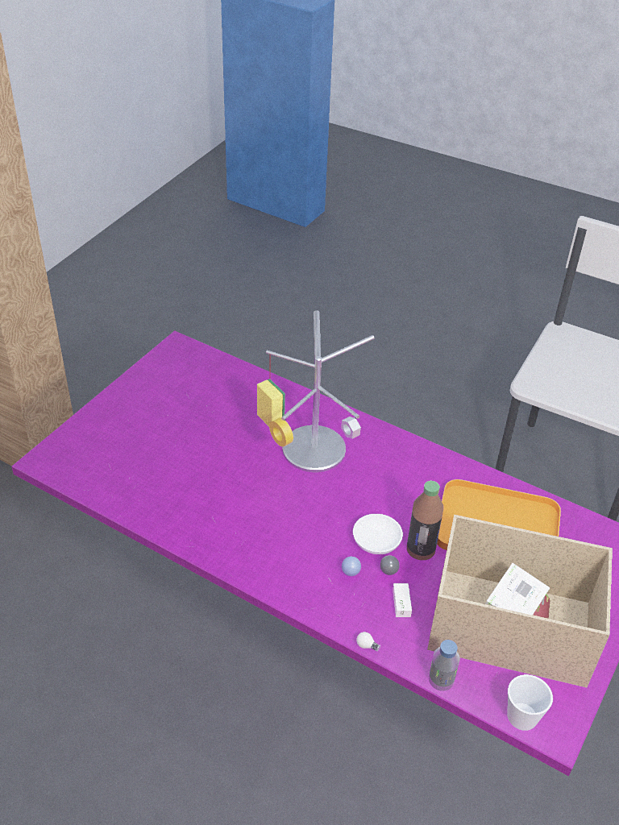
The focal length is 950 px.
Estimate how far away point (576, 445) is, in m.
3.35
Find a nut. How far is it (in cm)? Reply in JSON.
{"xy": [351, 427], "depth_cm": 196.8}
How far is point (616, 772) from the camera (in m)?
2.47
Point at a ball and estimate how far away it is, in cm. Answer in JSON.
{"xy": [389, 565], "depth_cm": 191.0}
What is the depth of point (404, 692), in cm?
261.7
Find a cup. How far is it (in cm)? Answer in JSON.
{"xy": [528, 701], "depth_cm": 172.1}
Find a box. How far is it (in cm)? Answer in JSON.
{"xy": [518, 591], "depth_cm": 178.3}
